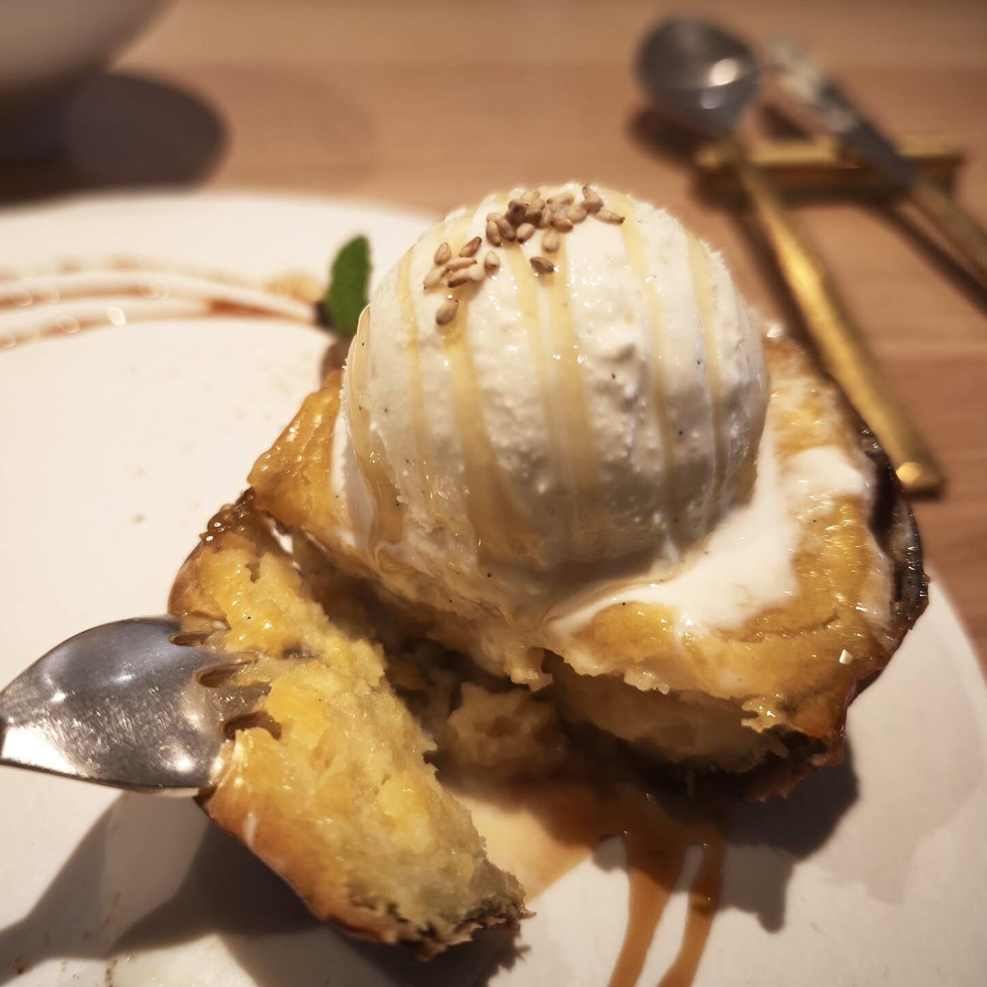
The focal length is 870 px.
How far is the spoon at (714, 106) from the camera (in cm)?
23.3
